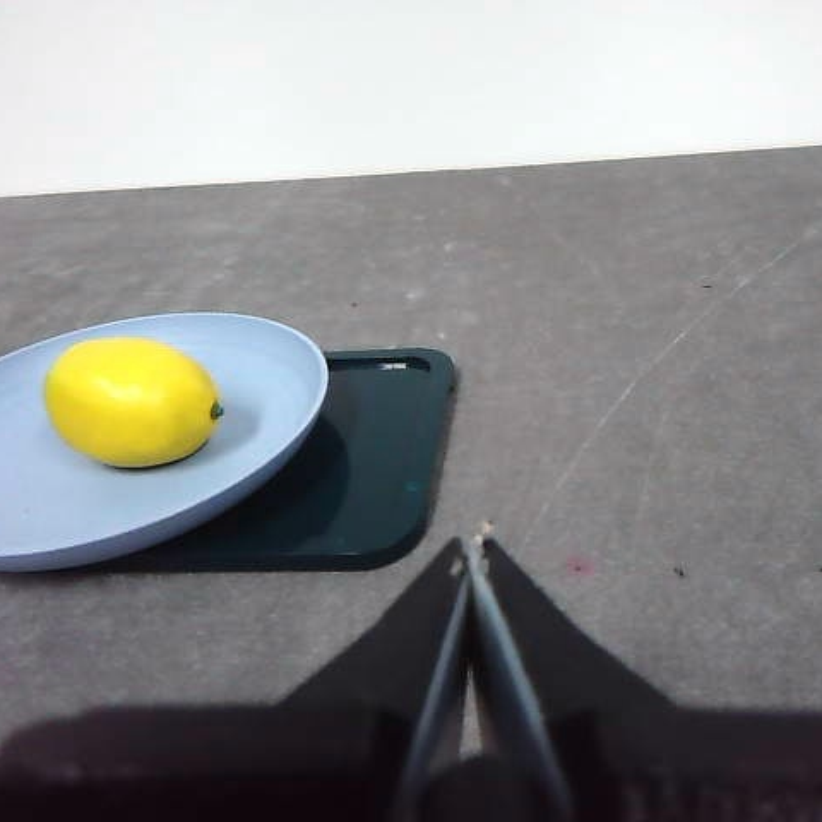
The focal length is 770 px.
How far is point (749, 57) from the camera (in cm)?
66.5
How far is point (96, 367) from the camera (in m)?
0.327
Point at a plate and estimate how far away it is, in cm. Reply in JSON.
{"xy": [5, 497], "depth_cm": 34.0}
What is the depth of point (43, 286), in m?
0.559
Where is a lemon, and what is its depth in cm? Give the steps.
Location: (132, 401)
Opposite edges: (133, 338), (133, 466)
Size in the image = 466 - 338 = 128 px
True size: about 5.6 cm
Distance = focal length * true size / size in the image = 770 * 5.6 / 128 = 33.7 cm
